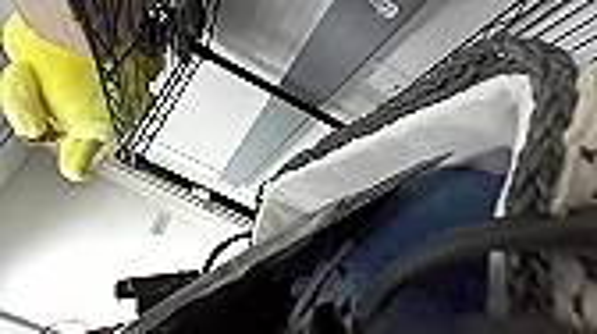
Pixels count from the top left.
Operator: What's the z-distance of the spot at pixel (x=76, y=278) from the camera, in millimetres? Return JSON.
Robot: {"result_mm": 2463}
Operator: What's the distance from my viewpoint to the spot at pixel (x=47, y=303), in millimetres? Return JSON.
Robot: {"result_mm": 2365}
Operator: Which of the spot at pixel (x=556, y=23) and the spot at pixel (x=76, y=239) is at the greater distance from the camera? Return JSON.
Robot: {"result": "spot at pixel (x=76, y=239)"}
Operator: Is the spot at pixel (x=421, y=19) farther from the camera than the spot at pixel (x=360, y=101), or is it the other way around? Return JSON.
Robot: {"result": "spot at pixel (x=360, y=101)"}
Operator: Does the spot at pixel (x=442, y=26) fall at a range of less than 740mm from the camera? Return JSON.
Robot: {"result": true}
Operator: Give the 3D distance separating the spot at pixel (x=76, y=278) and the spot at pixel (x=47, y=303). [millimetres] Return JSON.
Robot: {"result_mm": 241}
